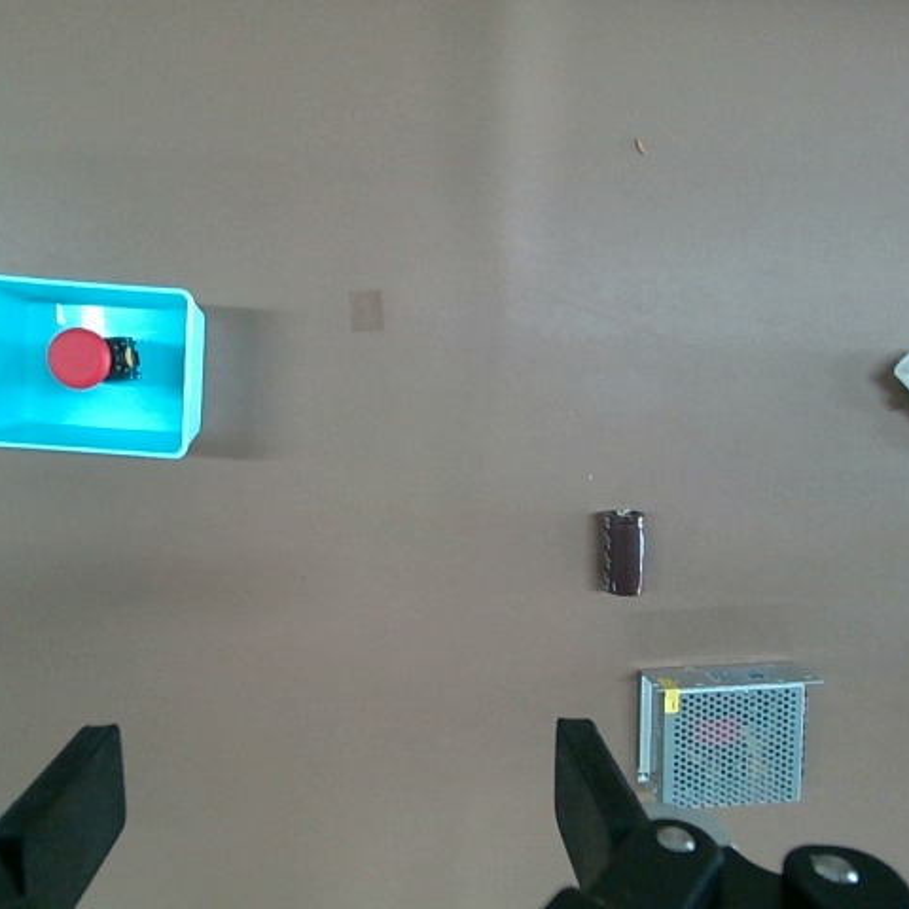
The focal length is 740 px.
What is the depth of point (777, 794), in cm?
56.4
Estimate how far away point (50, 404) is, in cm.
53.5
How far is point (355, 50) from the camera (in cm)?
51.2
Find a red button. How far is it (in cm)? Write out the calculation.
Pixel: (78, 355)
Endpoints: (48, 358), (110, 358)
Apparent size = 110 - 48 = 62 px
Actual size ≈ 3.8 cm
Depth = focal length × actual size / apparent size = 740 × 3.8 / 62 = 45.4 cm
